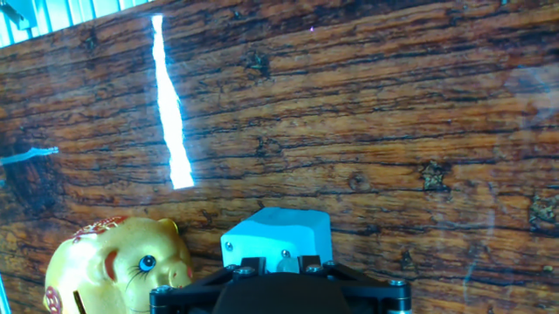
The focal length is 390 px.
Question: Is the spot at [203, 25] less than 50 cm out from the lens? (Y/N)
Answer: Y

Question: Is the spot at [375, 127] less than 60 cm out from the lens? (Y/N)
Answer: Y

Question: Is the spot at [139, 119] less than 90 cm out from the lens? (Y/N)
Answer: Y

Question: Is the spot at [540, 23] less than 56 cm out from the lens? (Y/N)
Answer: Y

Question: Is the spot at [314, 142] less than 20 cm out from the lens? (Y/N)
Answer: N

Question: Is the spot at [243, 55] less than 90 cm out from the lens? (Y/N)
Answer: Y

Question: how far between the spot at [199, 112] and the spot at [314, 142]
[centimeters] Use a full sentence.
Answer: The distance separating the spot at [199, 112] and the spot at [314, 142] is roughly 12.6 cm.

